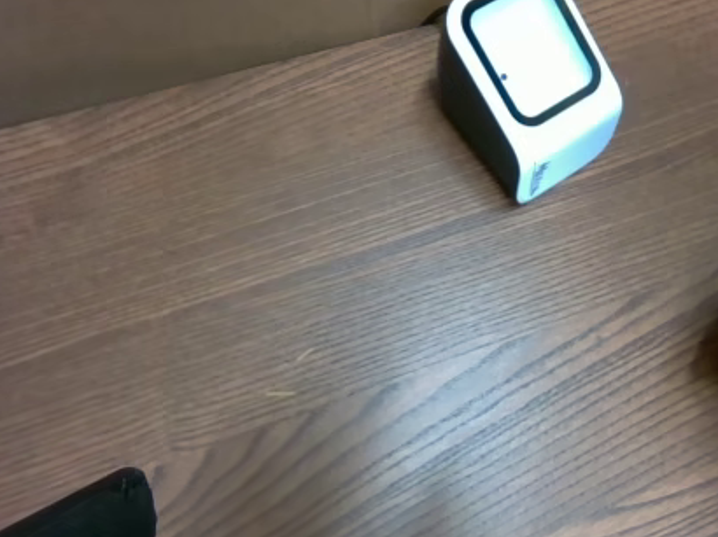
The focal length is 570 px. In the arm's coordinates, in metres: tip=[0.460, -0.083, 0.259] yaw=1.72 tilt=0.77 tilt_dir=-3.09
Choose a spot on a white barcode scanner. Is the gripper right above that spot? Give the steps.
White barcode scanner: at (531, 95)
Where the gripper would land: (401, 488)
Error right in the picture: about 0.070 m
Error up in the picture: about 0.233 m
Picture right, in the arm's axes = (cos(yaw), sin(yaw)) = (cos(1.72), sin(1.72)) = (-0.149, 0.989)
Picture up, in the arm's axes = (-sin(yaw), cos(yaw)) = (-0.989, -0.149)
Move = error right * picture right + error up * picture up = 0.070 * (-0.149, 0.989) + 0.233 * (-0.989, -0.149) = (-0.241, 0.035) m
Goal = tip + move = (0.460, -0.083) + (-0.241, 0.035) = (0.219, -0.048) m
Length of the move = sqrt((-0.241)^2 + 0.035^2) = 0.244 m
Lined up (within 0.02 m)? 0.244 >= 0.02, so no
